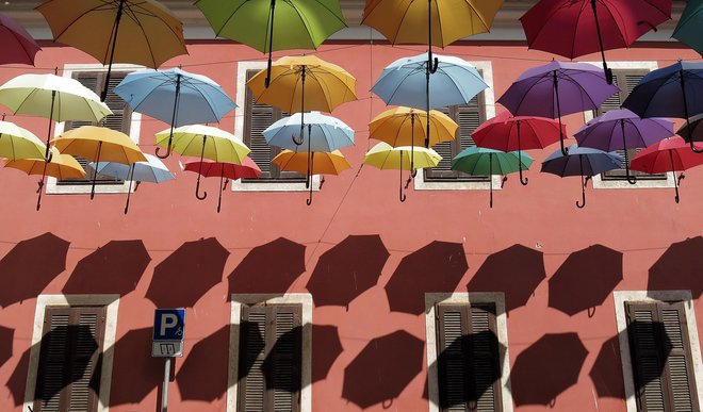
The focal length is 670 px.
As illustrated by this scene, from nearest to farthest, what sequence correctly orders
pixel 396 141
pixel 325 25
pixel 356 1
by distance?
pixel 325 25 → pixel 396 141 → pixel 356 1

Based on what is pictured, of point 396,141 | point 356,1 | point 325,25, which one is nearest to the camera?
point 325,25

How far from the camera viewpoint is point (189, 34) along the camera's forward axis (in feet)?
31.2

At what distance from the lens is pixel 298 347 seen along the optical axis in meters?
8.17

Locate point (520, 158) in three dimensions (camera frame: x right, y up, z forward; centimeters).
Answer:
(199, 57, 791)

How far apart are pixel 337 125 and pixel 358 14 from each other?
2490 mm

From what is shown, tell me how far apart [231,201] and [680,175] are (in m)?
5.91

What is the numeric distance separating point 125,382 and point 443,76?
5.18 metres

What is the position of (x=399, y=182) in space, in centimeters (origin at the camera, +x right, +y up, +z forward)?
(64, 31, 881)

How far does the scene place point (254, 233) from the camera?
28.3 feet

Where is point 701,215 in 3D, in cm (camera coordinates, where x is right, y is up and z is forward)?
(456, -13, 875)

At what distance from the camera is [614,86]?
279 inches

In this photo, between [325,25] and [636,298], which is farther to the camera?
[636,298]

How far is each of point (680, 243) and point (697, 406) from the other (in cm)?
202

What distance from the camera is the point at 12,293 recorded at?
8.36 meters

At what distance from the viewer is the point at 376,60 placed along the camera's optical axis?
941 centimetres

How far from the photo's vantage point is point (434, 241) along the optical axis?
8609 millimetres

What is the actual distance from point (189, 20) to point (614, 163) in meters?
6.02

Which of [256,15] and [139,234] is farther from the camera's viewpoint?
[139,234]

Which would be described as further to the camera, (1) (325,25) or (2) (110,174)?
(2) (110,174)

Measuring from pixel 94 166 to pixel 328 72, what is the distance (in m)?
3.22

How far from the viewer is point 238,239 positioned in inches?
339

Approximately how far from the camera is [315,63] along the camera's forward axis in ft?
23.3
